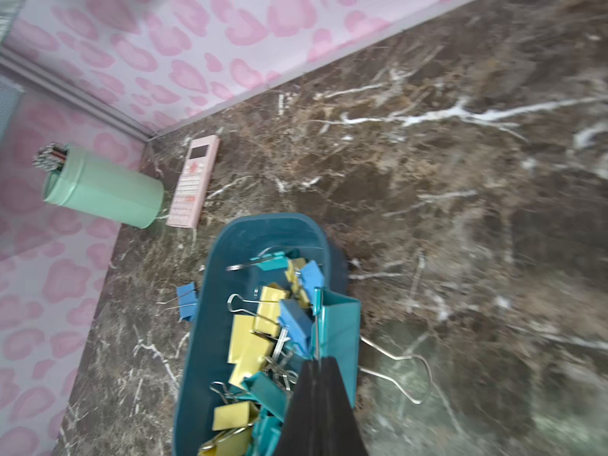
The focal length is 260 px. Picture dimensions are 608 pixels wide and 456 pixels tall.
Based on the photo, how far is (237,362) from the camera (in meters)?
0.287

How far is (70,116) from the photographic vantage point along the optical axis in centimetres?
61.3

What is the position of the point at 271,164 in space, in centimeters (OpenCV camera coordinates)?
(-4.7, -8.7, 38.2)

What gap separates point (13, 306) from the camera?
546mm

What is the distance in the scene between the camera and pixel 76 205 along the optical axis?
46.8cm

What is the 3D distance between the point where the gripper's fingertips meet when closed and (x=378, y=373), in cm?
16.1

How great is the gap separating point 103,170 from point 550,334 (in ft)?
2.093

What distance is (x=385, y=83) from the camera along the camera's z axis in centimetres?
30.1

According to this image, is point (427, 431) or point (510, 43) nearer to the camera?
point (427, 431)

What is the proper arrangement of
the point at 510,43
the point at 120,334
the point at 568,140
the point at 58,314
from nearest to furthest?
the point at 568,140 → the point at 510,43 → the point at 120,334 → the point at 58,314

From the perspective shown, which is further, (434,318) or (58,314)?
(58,314)

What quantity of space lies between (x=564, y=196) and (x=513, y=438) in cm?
16.4

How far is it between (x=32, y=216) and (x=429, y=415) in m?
0.787

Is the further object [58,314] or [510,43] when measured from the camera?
[58,314]

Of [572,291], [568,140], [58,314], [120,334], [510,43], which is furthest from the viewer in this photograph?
[58,314]

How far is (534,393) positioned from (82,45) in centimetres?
76.4

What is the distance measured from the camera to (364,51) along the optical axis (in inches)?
13.10

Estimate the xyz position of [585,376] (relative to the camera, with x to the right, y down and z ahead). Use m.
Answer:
(0.180, 0.088, 0.154)

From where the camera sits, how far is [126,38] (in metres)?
0.450

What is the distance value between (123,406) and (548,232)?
2.017ft

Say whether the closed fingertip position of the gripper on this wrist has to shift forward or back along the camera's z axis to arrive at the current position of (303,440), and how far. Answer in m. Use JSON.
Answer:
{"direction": "back", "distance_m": 0.035}

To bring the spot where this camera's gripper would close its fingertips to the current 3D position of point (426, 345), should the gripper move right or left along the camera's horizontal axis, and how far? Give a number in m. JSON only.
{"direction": "right", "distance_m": 0.098}

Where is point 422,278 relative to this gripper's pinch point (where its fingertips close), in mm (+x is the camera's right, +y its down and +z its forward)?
(102, -9, 128)

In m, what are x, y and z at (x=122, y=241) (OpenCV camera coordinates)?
(-0.426, 0.030, 0.619)

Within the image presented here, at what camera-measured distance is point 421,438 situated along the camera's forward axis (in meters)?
0.195

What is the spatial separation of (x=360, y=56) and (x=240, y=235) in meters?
0.267

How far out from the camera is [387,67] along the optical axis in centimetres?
30.5
